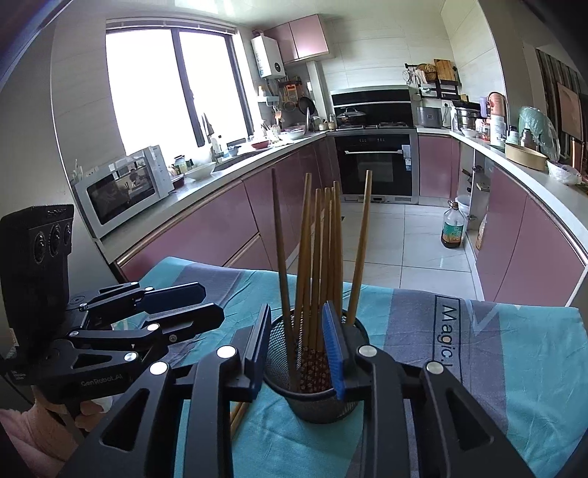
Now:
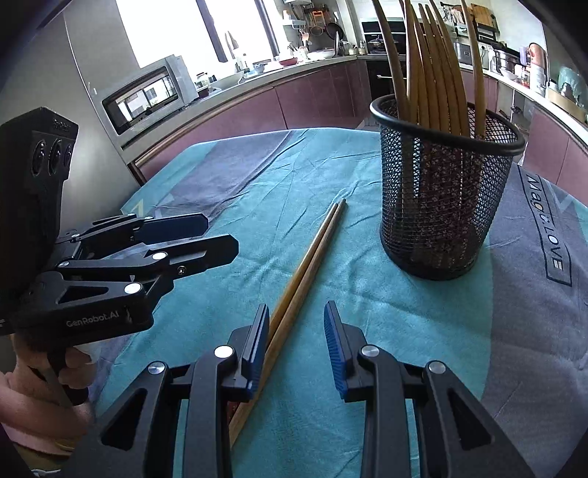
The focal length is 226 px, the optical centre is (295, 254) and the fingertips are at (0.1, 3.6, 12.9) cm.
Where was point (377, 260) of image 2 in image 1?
[281, 409]
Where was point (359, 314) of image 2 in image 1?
[266, 441]
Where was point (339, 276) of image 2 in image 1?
[257, 416]
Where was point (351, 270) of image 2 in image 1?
[265, 414]
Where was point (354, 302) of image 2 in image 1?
[264, 433]
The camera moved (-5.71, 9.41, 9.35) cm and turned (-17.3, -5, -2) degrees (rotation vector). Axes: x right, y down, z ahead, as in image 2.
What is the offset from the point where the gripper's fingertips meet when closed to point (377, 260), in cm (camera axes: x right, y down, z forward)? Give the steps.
In image 1: (281, 409)
Lens distortion: too large to triangulate
Depth ~ 14.9 cm
Right of the camera ~ 5.6 cm
Down from the camera ~ 0.4 cm
From the fingertips = (right, down, depth) - fingertips = (5.6, 0.4, 14.9) - (0.1, 3.6, 12.9) = (5.5, -3.2, 2.0) cm
Would the fingertips close on that exact spot? no
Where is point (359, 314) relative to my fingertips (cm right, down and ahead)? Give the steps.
In image 1: (266, 441)
Lens distortion: too large to triangulate
Depth ~ 12.9 cm
Right of the camera ~ 3.8 cm
Down from the camera ~ 3.6 cm
From the fingertips = (right, down, depth) - fingertips = (3.8, 3.6, 12.9) - (0.1, 3.6, 12.9) = (3.7, 0.0, 0.0) cm
Would the fingertips close on that exact spot? maybe
